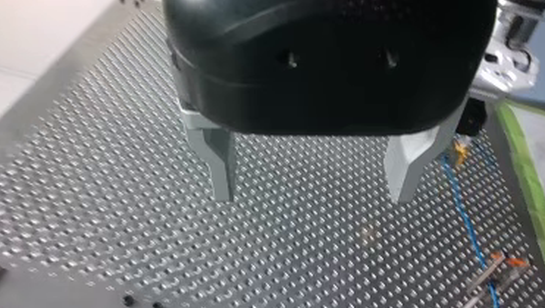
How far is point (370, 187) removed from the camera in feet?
2.20

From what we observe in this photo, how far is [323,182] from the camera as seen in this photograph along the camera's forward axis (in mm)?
656

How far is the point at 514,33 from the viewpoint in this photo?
491mm

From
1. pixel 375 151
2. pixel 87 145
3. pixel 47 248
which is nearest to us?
pixel 47 248

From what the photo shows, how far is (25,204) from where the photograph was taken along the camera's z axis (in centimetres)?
52.0

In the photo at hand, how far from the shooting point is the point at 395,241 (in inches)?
23.60

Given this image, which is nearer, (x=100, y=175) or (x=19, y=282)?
(x=19, y=282)

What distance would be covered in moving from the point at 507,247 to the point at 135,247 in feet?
1.68

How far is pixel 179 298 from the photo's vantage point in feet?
1.55

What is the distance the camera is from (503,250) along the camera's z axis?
63.0cm

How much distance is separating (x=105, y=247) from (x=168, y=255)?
0.228 feet

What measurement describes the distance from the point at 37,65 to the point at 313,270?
1576 mm

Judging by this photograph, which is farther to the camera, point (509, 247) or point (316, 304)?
point (509, 247)

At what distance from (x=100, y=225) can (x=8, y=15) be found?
140.9 cm

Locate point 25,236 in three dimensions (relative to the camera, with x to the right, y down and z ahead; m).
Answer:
(-0.268, 0.090, 0.490)

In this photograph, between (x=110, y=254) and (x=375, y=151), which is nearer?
(x=110, y=254)

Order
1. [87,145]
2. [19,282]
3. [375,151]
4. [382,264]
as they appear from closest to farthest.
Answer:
[19,282]
[382,264]
[87,145]
[375,151]

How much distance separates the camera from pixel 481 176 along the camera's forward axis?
2.453 feet

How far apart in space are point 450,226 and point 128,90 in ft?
1.75

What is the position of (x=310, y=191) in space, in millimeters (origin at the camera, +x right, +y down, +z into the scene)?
(55, 54, 636)

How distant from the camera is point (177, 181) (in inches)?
23.46

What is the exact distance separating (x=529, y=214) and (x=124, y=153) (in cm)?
62.4

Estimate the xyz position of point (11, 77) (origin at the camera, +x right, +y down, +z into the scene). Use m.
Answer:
(-1.017, -0.300, 1.772)
